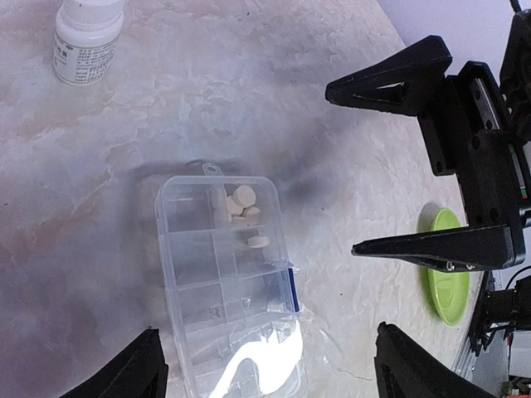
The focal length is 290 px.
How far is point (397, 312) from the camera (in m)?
0.24
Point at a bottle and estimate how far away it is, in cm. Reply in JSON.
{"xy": [89, 25], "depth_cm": 9.2}
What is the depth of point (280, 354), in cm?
16.4
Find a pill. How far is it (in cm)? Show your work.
Pixel: (244, 196)
Edges: (236, 188), (253, 205)
Size in pixels = √((253 - 236)² + (205 - 188)²) = 24 px
Real size ≈ 1.3 cm
Depth = focal length · real size / size in pixels = 290 · 1.3 / 24 = 15.7 cm
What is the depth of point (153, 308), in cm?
12.9
